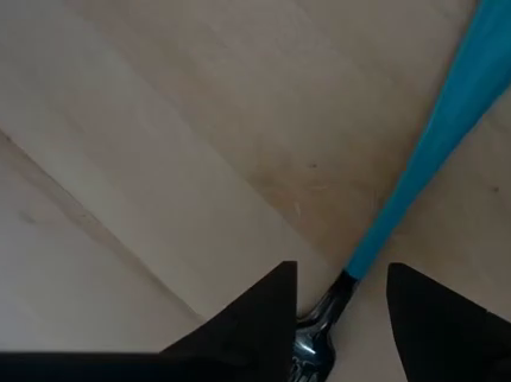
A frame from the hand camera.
The lateral correction needed for the blue handle at (453, 119) is to the right.
As far as I can tell, the blue handle at (453, 119) is 11.3 centimeters from the camera.
The vertical component of the blue handle at (453, 119)'s offset from the gripper axis, in the wrist image, is 4.4 centimeters up.
